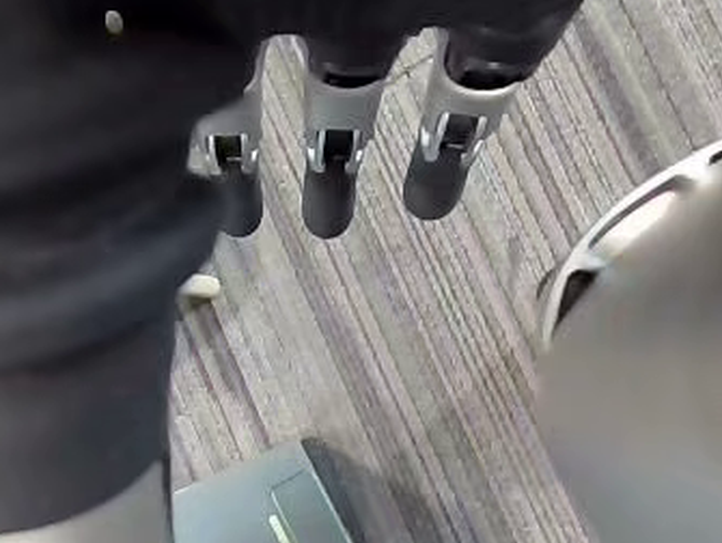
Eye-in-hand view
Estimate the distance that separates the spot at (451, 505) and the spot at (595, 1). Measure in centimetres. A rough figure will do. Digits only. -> 46
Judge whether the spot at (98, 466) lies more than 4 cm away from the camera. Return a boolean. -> True
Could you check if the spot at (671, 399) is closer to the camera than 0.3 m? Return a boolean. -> True
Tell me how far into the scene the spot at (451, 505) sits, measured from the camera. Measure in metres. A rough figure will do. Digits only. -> 0.61
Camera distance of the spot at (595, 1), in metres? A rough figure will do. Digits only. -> 0.58
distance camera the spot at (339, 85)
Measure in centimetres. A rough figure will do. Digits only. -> 15
